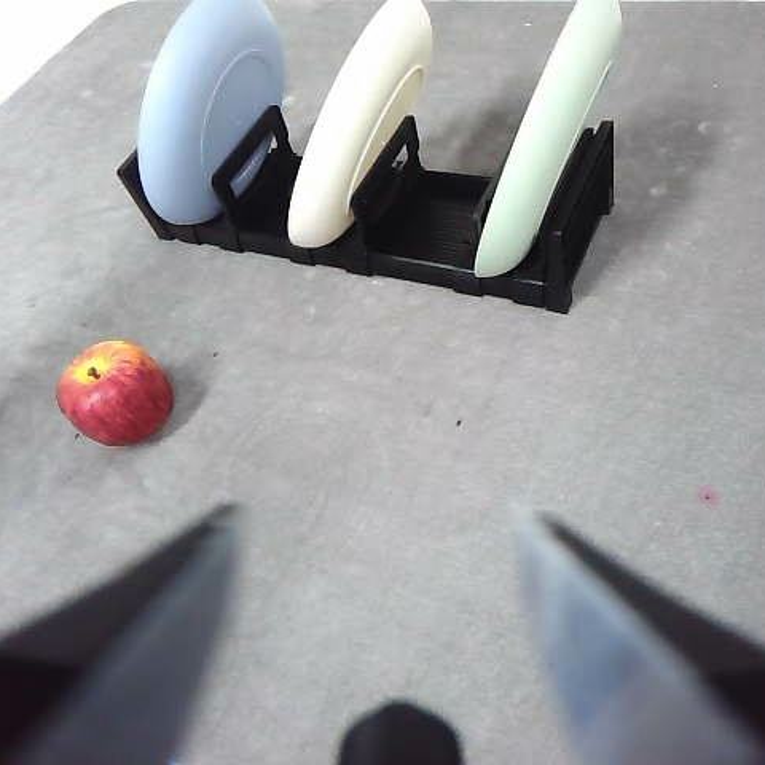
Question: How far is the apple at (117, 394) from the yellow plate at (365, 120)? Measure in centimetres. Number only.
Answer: 25.0

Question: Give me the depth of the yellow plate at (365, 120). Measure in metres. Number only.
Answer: 0.460

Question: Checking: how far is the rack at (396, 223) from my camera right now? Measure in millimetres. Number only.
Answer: 609

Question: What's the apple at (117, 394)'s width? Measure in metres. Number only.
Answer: 0.079

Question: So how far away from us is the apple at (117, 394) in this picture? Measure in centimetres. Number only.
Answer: 49.9

